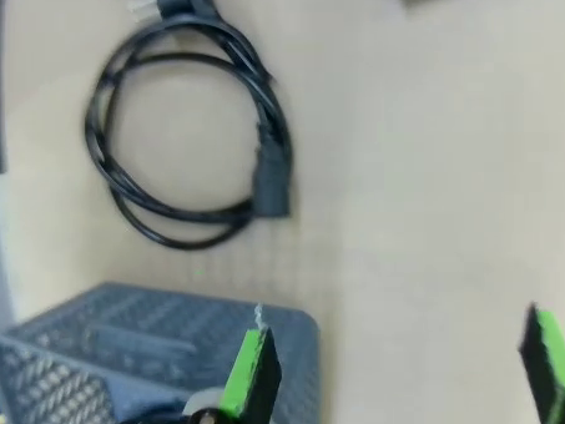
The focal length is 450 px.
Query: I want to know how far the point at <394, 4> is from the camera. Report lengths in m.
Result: around 0.258 metres
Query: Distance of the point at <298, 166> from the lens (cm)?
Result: around 29.9 centimetres
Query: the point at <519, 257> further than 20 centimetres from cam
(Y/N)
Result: Y
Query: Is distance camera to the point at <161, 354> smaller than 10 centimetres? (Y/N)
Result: N
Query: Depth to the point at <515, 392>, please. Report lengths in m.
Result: around 0.292 metres
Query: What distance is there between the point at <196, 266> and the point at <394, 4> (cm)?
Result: around 23.3 centimetres
